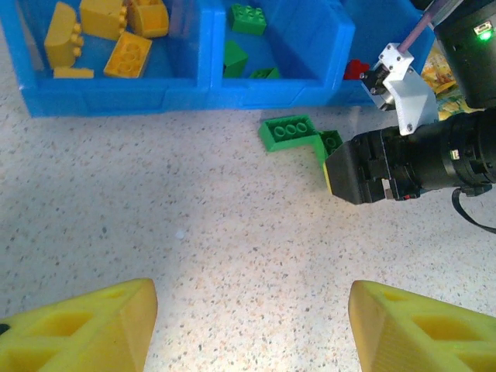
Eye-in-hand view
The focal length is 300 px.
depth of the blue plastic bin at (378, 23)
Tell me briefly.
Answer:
Maybe 45 centimeters.
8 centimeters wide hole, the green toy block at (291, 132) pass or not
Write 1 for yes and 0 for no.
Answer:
1
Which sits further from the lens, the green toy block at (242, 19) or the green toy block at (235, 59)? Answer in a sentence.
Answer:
The green toy block at (242, 19) lies farther out.
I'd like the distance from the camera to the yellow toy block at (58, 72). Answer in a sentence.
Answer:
Its depth is about 27 centimeters.
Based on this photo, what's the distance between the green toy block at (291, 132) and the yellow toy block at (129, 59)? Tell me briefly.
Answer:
roughly 20 centimeters
